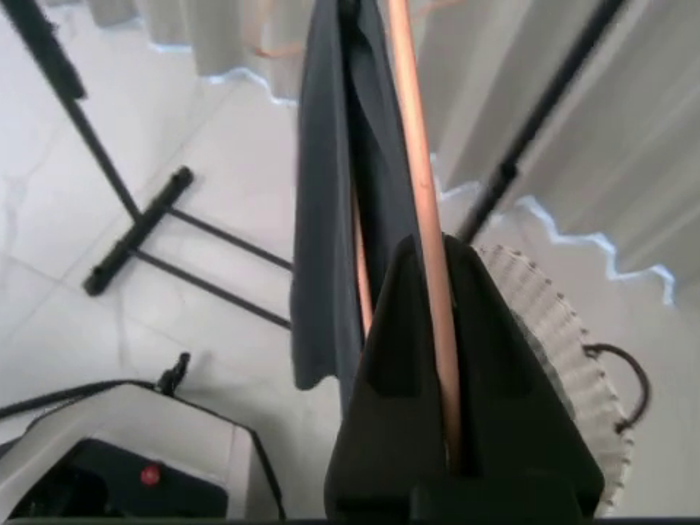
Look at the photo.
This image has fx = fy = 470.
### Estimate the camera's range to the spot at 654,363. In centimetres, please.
124.3

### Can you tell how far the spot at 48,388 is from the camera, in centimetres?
107.5

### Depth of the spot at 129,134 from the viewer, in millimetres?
1366

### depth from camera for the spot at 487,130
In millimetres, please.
1160

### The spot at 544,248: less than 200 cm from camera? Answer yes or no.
Yes.

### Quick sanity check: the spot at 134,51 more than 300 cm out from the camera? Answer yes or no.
No.

